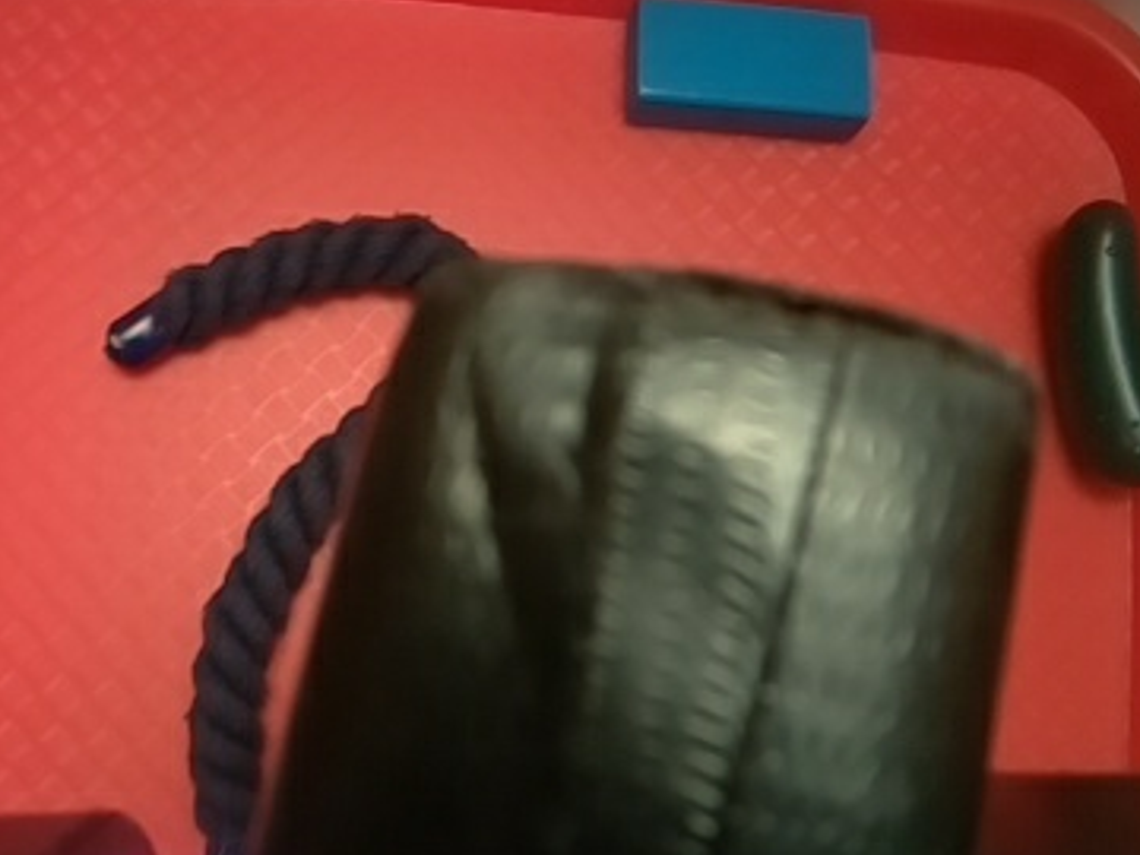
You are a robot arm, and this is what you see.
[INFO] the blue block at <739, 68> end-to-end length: 62 mm.
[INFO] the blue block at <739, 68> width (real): 32 mm.
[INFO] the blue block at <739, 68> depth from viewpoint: 260 mm.
